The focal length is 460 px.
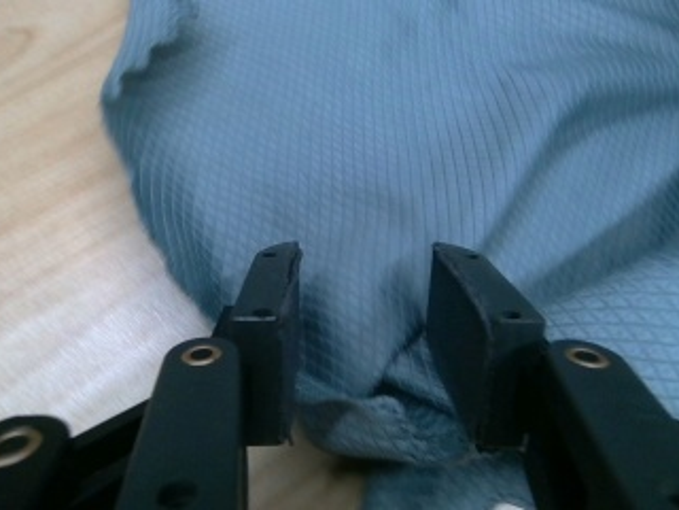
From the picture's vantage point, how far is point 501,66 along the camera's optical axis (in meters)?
0.143

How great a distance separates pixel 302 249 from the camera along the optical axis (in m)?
0.105

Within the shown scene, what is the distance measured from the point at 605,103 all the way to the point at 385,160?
0.240 ft

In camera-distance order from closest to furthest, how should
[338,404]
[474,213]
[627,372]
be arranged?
1. [627,372]
2. [338,404]
3. [474,213]

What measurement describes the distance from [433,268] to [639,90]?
0.106 metres

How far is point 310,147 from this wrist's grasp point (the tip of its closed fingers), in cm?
3.8

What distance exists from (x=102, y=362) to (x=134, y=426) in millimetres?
50

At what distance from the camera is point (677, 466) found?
0.165ft

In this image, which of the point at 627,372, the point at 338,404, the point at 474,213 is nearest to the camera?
the point at 627,372

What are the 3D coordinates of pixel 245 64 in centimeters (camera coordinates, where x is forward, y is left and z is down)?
(13.4, 2.8, -5.6)

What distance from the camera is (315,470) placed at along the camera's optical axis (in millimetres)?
98

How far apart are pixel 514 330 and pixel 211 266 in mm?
63

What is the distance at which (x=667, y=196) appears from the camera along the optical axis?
0.421 ft

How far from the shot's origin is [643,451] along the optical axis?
5.2 cm

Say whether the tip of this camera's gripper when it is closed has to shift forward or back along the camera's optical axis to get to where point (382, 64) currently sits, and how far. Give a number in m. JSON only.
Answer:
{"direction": "forward", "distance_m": 0.027}

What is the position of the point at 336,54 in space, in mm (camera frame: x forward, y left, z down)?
(141, 1, -61)

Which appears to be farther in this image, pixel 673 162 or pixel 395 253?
pixel 673 162

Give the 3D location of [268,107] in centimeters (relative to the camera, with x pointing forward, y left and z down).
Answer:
(12.6, 2.0, -4.1)

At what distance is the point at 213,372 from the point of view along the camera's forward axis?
6.3 cm

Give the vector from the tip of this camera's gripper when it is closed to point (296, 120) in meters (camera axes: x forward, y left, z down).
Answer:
(0.011, 0.017, -0.044)

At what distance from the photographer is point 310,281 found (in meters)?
0.101

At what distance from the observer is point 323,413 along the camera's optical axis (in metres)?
0.087

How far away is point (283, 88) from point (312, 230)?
4.9cm

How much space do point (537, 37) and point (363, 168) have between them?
86mm

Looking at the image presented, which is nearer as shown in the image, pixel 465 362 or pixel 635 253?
pixel 465 362

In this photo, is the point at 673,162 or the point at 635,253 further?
the point at 673,162

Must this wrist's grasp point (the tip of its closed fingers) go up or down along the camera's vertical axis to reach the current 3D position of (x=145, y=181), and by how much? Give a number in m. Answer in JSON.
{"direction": "up", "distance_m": 0.025}
